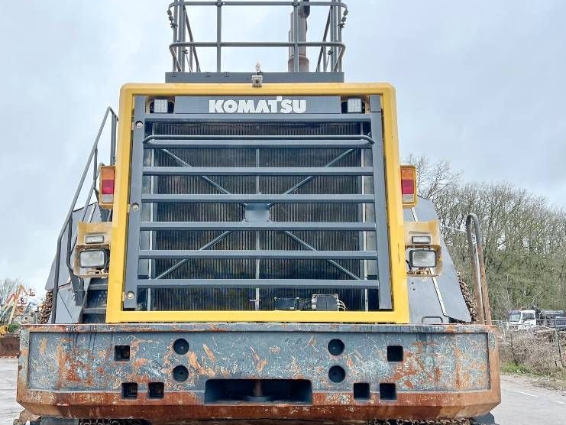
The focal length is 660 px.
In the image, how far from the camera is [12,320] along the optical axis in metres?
43.0

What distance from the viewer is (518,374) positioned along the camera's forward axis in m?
18.1

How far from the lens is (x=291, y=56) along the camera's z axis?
622cm

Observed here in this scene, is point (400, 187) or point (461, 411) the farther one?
point (400, 187)

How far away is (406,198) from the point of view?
4.12 metres

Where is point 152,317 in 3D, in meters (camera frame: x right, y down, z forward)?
(-0.74, 0.59, 3.67)

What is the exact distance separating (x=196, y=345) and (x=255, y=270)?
78cm

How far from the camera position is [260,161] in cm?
417

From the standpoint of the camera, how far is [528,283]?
94.4 feet

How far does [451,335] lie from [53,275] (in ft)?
9.38

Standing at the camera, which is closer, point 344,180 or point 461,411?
point 461,411

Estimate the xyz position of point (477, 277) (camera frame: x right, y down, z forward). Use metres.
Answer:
(1.23, 0.41, 4.22)

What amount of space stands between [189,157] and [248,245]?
683mm

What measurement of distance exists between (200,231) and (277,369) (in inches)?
42.8

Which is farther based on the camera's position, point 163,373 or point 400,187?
point 400,187

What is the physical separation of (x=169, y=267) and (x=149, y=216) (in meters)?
0.33

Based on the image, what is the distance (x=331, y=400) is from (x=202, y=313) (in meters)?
0.89

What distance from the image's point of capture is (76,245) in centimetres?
382

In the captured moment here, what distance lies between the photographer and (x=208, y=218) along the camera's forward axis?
410cm

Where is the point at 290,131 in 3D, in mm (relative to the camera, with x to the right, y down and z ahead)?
(48, -519, 4265)

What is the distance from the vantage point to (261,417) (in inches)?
132
